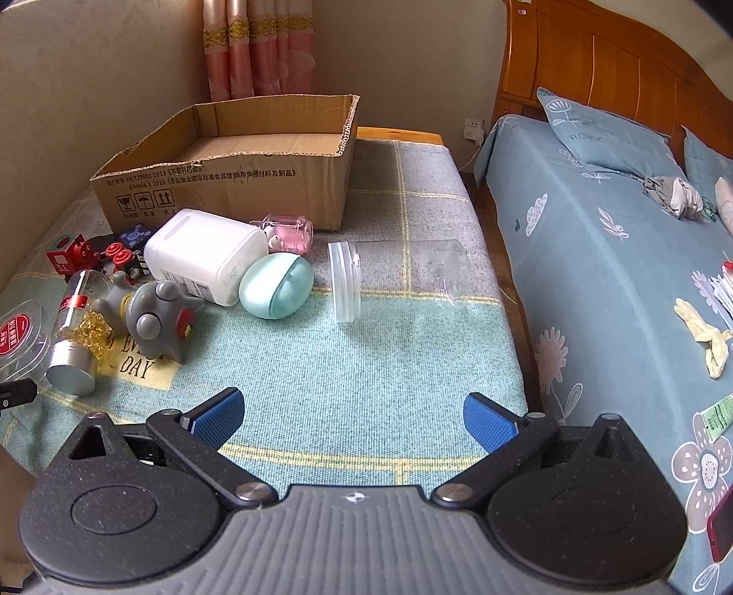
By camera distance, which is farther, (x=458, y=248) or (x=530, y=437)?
(x=458, y=248)

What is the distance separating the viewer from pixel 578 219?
583 millimetres

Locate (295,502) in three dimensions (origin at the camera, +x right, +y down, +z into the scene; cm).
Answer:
(-1.0, 3.4, 5.4)

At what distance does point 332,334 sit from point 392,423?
0.073m

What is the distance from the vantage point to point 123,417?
7.09 inches

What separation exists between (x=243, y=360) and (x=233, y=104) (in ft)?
1.324

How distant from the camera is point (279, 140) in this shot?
427 millimetres

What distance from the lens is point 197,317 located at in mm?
236

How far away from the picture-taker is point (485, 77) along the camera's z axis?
3.535 feet

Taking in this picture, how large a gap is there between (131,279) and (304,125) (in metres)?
0.329

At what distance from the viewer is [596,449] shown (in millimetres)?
64

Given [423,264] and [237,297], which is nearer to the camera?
[237,297]

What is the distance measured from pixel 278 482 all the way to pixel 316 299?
134 millimetres

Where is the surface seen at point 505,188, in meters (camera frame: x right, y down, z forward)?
(0.496, -0.411, 0.988)

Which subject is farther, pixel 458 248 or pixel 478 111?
pixel 478 111

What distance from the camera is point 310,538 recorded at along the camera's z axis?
0.045m

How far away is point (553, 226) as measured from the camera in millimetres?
687

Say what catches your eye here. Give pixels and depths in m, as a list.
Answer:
- cardboard box (220, 179): 0.255 m
